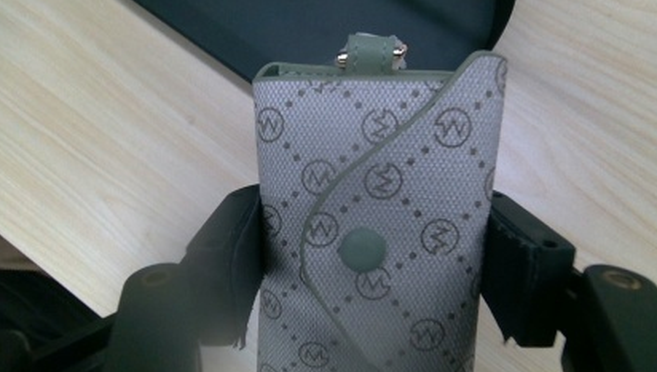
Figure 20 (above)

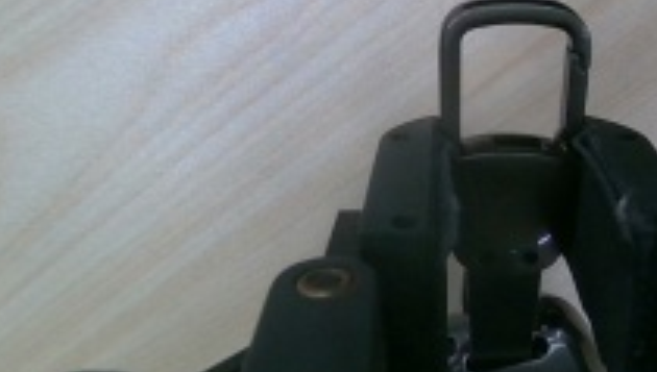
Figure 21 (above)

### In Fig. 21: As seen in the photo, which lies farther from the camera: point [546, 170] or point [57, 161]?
point [57, 161]

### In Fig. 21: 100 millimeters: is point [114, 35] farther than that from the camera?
yes

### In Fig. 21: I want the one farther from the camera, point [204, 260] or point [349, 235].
point [204, 260]

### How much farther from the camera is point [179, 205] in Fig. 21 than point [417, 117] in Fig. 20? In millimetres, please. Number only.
109

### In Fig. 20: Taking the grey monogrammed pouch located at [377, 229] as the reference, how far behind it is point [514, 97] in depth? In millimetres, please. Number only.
121

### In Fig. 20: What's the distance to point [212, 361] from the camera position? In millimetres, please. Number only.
233

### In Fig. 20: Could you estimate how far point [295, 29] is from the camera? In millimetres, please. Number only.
211

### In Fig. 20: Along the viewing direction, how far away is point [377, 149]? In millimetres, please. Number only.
74

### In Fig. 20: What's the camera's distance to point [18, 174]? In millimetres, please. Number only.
246

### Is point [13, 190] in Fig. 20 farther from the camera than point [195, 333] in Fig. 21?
yes

